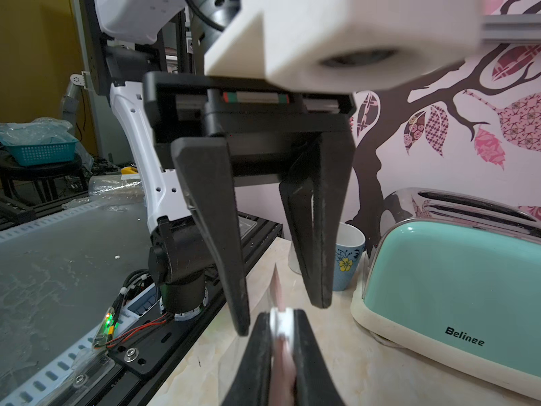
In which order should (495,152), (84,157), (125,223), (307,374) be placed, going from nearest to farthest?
(307,374), (495,152), (125,223), (84,157)

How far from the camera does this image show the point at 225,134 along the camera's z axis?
96 mm

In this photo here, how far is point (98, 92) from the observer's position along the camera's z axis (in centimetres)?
31.8

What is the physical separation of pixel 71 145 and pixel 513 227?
1.695 metres

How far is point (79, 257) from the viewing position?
18.00 inches

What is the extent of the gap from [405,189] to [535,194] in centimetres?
23.5

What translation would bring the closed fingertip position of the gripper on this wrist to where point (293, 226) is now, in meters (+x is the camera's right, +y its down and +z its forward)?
(0.009, -0.034, 0.047)

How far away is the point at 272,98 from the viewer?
0.347 ft

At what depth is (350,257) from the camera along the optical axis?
0.380m

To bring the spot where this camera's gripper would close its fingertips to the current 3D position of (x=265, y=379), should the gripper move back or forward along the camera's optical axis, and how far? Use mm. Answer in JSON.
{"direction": "back", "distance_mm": 31}

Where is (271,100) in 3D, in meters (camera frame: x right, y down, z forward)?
(0.001, -0.045, 0.105)

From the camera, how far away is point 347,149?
0.111 m

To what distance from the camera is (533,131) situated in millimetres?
359

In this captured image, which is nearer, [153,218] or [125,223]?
[153,218]

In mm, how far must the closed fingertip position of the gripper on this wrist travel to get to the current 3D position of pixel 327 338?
297

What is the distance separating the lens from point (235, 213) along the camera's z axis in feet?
0.316

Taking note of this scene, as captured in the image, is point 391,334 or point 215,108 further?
point 391,334

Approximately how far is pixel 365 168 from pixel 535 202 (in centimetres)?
30.0

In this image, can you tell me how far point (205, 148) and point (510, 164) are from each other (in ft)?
1.800

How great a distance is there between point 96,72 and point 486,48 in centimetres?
59.6

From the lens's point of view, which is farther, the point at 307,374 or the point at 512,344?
the point at 512,344

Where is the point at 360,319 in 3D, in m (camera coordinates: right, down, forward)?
(0.143, 0.170, 0.354)

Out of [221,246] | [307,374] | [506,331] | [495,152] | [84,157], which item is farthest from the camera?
[84,157]

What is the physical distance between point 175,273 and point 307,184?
234mm

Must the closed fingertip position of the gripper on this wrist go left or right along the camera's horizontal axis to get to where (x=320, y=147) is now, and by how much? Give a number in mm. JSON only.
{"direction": "right", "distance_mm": 18}

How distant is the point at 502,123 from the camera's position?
0.373 meters

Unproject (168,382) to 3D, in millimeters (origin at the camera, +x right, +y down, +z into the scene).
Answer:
(-121, 200, 287)
